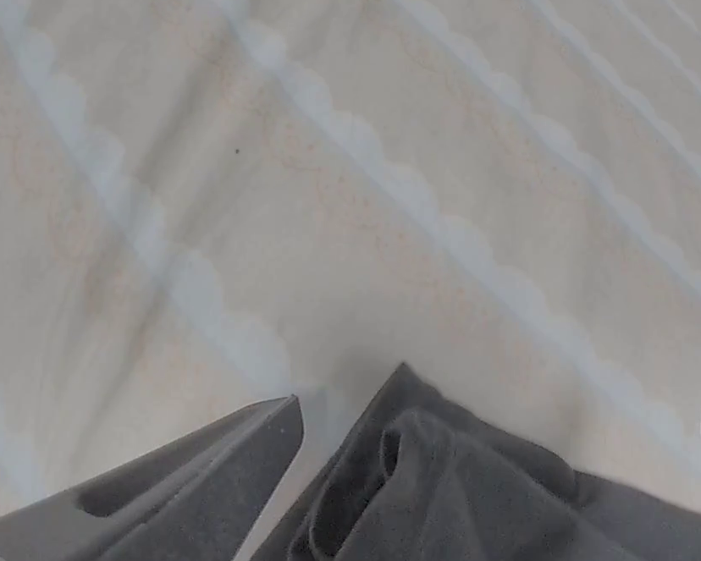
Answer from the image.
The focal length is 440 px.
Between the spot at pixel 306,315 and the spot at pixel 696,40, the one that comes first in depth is the spot at pixel 306,315.
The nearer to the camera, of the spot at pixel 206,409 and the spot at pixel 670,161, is the spot at pixel 206,409.
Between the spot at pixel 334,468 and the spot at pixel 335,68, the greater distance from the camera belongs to the spot at pixel 335,68.
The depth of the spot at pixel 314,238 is 15.3 centimetres.
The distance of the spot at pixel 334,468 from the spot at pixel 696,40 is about 37.8 centimetres.
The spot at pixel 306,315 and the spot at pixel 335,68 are 10.0 centimetres apart.
